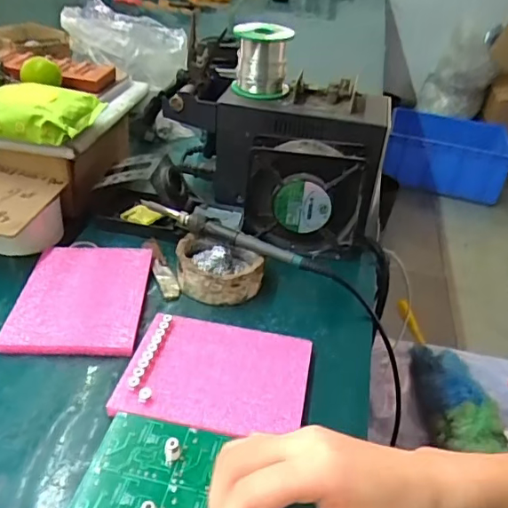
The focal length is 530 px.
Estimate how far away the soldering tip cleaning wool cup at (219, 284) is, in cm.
51.8
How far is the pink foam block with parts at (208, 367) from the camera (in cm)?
41.2
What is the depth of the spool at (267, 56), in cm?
56.9
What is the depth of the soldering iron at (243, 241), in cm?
51.9
